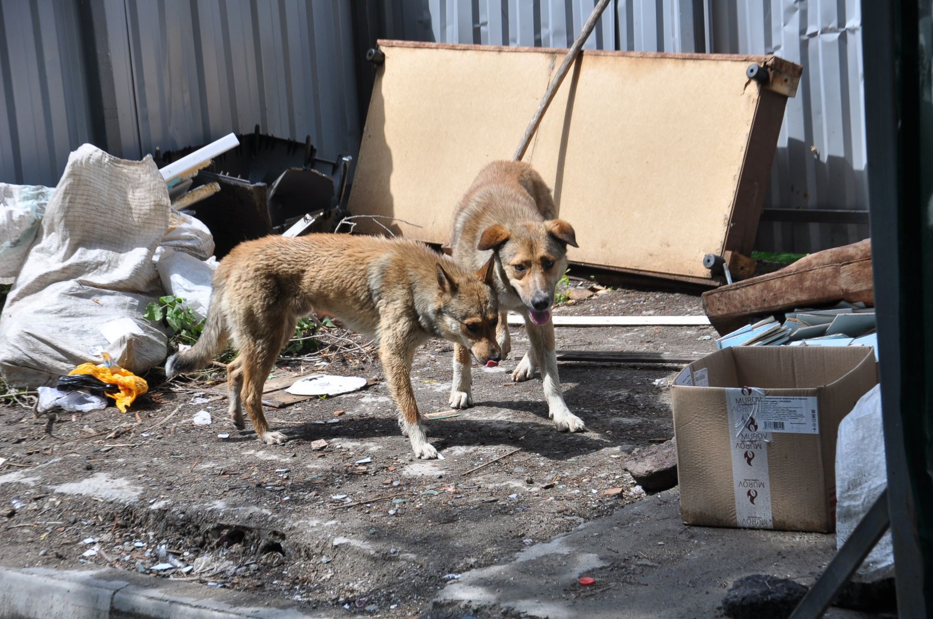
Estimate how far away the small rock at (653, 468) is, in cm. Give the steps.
Endpoints: (623, 465), (677, 465)
Actual size ≈ 25.5 cm
Apparent size = 677 - 623 = 54 px
Focal length ≈ 840 px
Distance from the camera = focal length · actual size / apparent size = 840 · 25.5 / 54 = 396.7 cm
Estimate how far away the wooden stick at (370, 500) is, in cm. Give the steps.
Endpoints: (339, 507), (403, 493)
Actual size ≈ 33.4 cm
Apparent size = √((403 - 339)² + (507 - 493)²) = 66 px
Distance from the camera = focal length · actual size / apparent size = 840 · 33.4 / 66 = 425.1 cm
